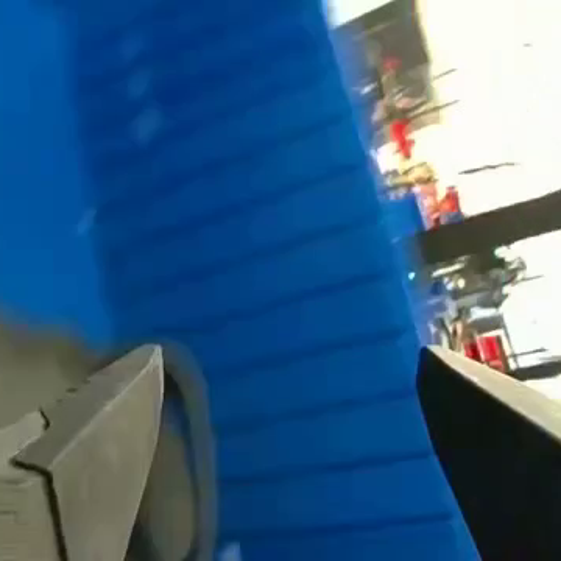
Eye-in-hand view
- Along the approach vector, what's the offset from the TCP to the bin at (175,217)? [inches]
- 8.8 in
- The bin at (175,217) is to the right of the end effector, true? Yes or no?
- no
